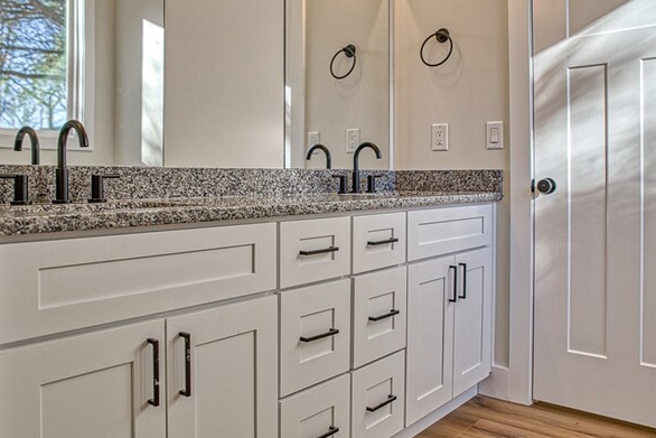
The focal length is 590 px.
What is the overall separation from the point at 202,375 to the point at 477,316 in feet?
4.60

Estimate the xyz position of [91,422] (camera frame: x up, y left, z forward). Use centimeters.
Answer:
(-39, 45, 113)

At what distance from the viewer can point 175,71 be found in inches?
79.4

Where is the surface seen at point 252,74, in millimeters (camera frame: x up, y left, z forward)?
(564, 295, 2295)

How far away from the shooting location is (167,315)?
1.26 meters

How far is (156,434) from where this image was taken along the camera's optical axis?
1.23m

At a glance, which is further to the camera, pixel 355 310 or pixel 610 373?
pixel 610 373

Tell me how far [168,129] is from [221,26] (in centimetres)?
48

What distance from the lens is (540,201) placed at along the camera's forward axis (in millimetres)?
2426

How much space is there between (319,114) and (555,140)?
0.99 m

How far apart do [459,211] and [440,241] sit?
18 centimetres

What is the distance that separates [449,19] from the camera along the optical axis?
2657mm

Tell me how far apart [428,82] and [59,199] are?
1.76 m

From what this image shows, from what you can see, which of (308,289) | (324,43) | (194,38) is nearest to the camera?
(308,289)

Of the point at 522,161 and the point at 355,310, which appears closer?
the point at 355,310

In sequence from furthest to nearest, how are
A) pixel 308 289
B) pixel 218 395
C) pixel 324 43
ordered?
pixel 324 43 → pixel 308 289 → pixel 218 395

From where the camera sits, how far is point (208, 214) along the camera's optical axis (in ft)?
4.35

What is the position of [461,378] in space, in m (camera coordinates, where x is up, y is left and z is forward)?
(-0.63, -0.53, 2.32)

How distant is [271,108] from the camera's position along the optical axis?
2372 millimetres

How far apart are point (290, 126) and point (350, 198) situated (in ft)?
2.02

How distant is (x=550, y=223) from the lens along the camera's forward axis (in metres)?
2.41

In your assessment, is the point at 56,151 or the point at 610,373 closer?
the point at 56,151

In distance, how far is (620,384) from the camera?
7.44ft
